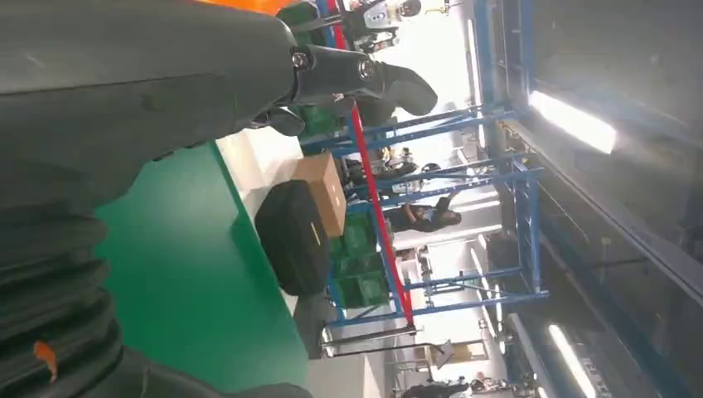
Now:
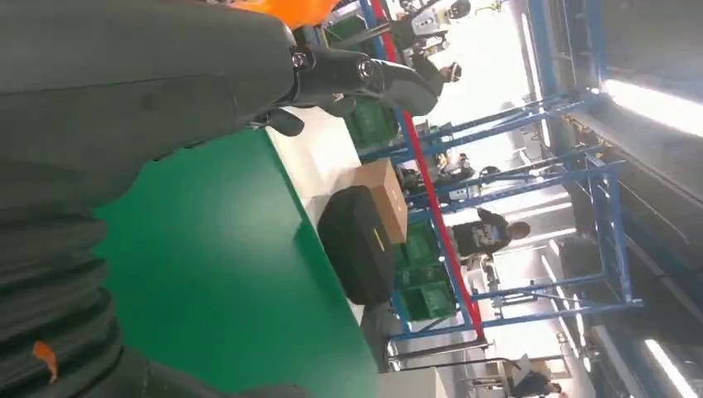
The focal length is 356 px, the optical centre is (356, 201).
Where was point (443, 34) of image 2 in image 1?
[393, 30]
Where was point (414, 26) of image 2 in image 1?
[366, 19]
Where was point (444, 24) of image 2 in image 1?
[395, 20]
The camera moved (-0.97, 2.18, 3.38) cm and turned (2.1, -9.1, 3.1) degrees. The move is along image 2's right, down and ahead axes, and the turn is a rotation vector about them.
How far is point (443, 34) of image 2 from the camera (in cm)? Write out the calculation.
Same point in image 1: (393, 30)
Lens distortion: small
Corrected for the turn = (393, 30) rotated by (-2.1, 9.1, -3.1) degrees = (441, 38)
Parallax in y = 38 - 34 = 4 px, too small to triangulate
Estimated depth: about 291.4 cm
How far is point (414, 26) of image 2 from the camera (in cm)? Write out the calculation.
Same point in image 1: (366, 19)
Lens distortion: small
Corrected for the turn = (366, 19) rotated by (-2.1, 9.1, -3.1) degrees = (413, 31)
Parallax in y = 31 - 26 = 5 px, too small to triangulate
Estimated depth: about 286.0 cm
